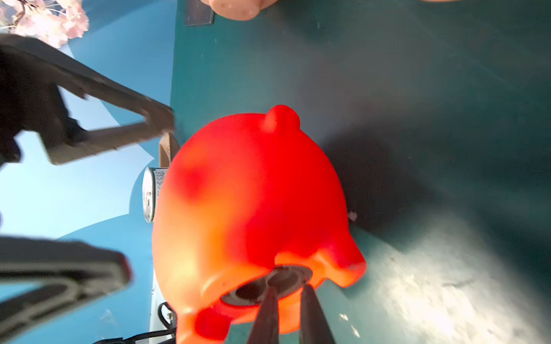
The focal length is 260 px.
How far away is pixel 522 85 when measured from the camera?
93mm

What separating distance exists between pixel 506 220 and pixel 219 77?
0.983 ft

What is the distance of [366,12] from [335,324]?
18.0 centimetres

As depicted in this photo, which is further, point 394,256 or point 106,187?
point 106,187

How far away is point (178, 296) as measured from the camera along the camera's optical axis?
0.104 meters

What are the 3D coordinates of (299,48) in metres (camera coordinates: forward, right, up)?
(0.195, 0.018, 0.089)

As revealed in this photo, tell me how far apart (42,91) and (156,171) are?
0.248 meters

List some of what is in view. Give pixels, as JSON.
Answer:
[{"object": "dark round plug", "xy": [269, 288]}]

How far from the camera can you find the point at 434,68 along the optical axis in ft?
0.384

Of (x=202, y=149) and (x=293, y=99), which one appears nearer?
(x=202, y=149)

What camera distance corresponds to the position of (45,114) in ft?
0.469

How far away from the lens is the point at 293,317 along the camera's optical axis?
13.2 cm

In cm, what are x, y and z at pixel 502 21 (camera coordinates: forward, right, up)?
(9.6, 8.9, 5.5)

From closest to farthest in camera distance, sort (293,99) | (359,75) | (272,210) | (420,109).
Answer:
(272,210)
(420,109)
(359,75)
(293,99)

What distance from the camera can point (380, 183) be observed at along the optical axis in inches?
5.58

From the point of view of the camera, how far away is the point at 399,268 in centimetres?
13.4

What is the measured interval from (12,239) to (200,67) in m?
0.348

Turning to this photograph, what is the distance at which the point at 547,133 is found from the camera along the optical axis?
8.8cm
